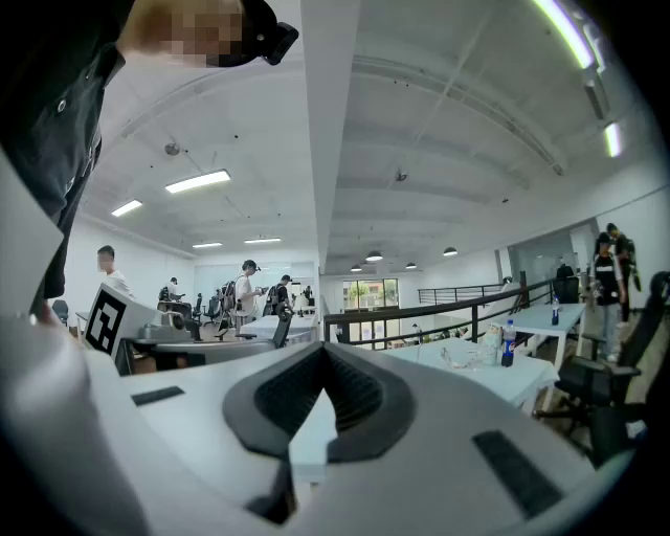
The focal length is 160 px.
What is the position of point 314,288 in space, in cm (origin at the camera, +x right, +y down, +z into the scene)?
(-52.5, 73.7, 550.3)

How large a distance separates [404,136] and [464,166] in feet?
5.627

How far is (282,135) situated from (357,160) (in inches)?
56.08

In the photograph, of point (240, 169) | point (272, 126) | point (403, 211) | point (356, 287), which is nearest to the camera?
point (272, 126)

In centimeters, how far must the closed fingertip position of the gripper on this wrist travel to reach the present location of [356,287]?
731.0

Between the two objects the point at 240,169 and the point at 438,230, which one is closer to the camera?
the point at 240,169

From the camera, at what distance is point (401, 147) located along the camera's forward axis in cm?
222.7

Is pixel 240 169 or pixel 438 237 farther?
pixel 438 237

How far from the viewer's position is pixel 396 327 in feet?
26.196

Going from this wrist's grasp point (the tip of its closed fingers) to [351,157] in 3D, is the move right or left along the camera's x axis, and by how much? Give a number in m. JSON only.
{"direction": "right", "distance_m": 0.406}

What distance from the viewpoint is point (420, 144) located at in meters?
2.124

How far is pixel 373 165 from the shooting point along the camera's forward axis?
2.769 metres

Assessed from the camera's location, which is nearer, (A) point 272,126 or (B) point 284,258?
(A) point 272,126

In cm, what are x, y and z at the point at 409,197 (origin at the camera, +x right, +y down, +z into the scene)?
(214.5, -187.4, 378.1)

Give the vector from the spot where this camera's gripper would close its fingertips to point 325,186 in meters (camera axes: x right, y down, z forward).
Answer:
(-0.035, -0.800, 1.273)

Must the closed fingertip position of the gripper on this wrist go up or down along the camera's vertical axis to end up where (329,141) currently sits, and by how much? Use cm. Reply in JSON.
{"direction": "up", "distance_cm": 88.4}

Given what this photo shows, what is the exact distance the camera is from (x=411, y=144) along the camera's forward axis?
2.151 m

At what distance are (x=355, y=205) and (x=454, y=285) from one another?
5.074 m

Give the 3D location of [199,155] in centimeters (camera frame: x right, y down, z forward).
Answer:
(-224.8, -193.8, 193.3)

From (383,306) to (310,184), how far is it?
5.971 m

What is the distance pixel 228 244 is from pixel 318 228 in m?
4.479

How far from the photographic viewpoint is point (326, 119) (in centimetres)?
71.8

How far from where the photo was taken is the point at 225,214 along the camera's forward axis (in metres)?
4.011

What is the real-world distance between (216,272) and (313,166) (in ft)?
17.543

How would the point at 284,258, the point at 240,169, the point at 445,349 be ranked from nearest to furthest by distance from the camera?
1. the point at 445,349
2. the point at 240,169
3. the point at 284,258

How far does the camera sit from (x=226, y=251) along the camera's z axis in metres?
5.083

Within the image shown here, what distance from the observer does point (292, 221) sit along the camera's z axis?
4849 millimetres
